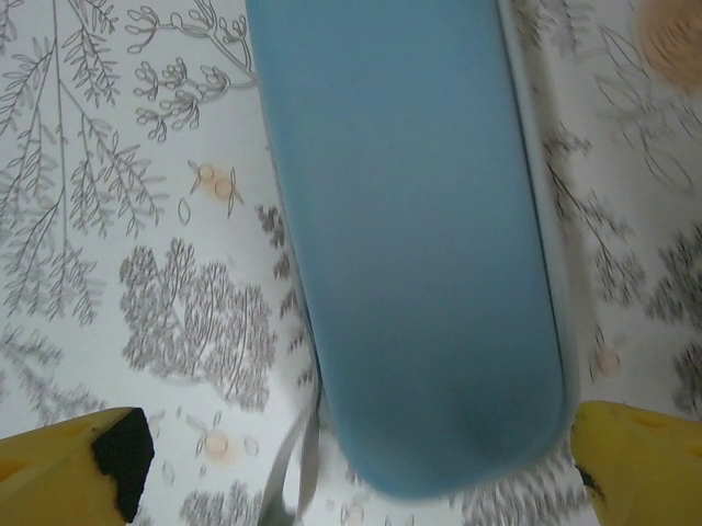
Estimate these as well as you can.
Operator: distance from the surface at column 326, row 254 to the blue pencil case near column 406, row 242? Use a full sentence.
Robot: The surface at column 326, row 254 and the blue pencil case near column 406, row 242 are 2.2 centimetres apart.
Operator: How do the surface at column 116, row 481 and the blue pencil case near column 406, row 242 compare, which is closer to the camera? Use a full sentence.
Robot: Looking at the surface at column 116, row 481 and the blue pencil case near column 406, row 242, what sits nearer the lens is the surface at column 116, row 481.
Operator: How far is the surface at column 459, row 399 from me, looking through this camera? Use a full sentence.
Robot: The distance from the camera to the surface at column 459, row 399 comes out to 11.7 centimetres.
